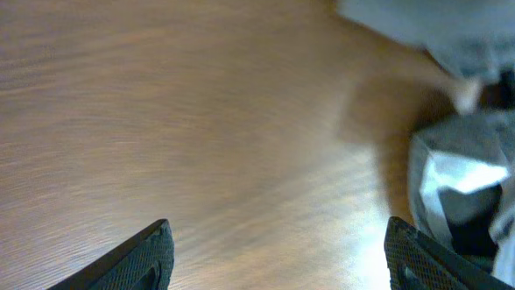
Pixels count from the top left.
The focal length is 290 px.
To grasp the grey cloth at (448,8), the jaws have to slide right.
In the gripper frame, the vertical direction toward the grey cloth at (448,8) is up.
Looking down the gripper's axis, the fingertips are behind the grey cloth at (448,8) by 18.9 centimeters.
